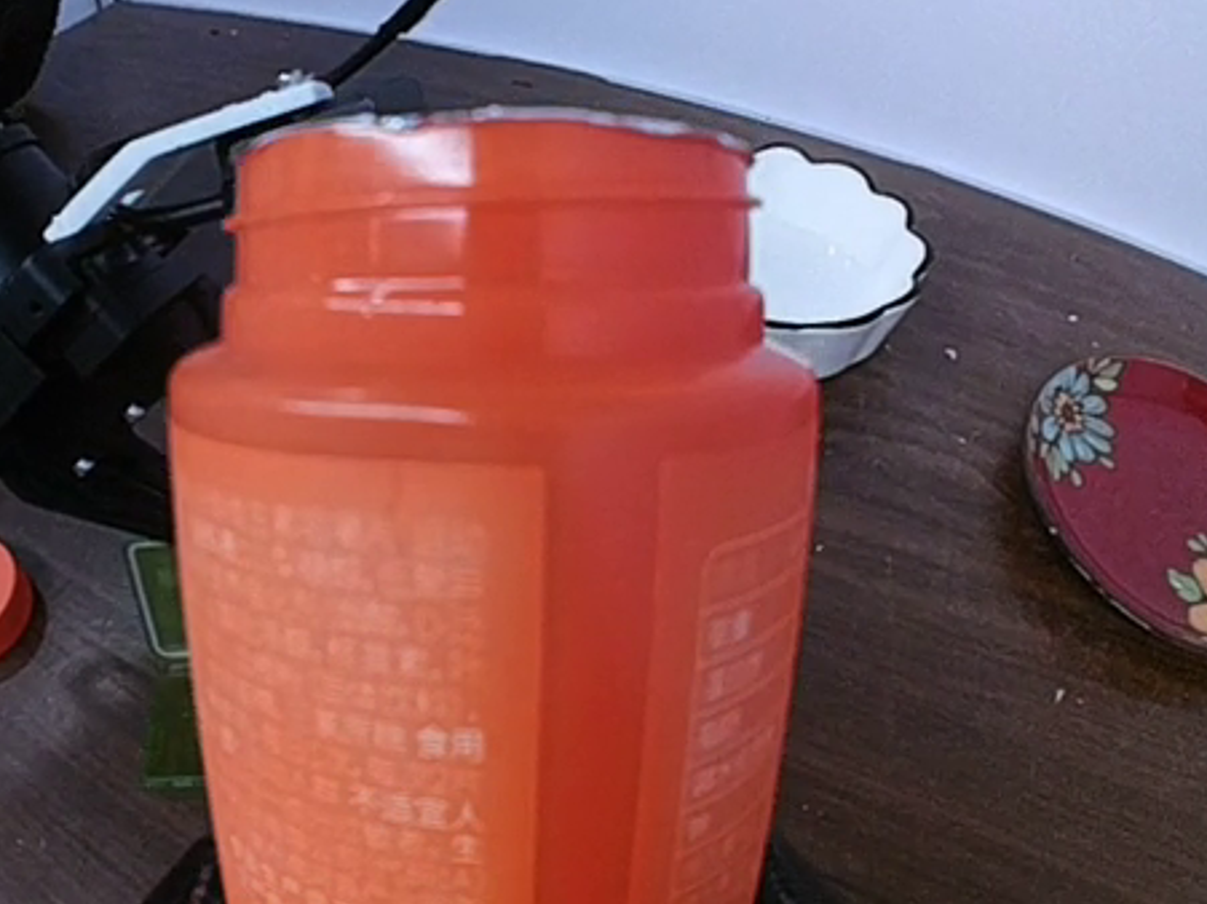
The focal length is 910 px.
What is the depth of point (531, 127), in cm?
5.4
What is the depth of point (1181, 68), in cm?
38.1
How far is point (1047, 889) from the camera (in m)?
0.216
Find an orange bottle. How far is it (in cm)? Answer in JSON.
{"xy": [499, 439], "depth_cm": 5.1}
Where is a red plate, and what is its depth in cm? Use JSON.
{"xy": [1165, 488], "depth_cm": 30.7}
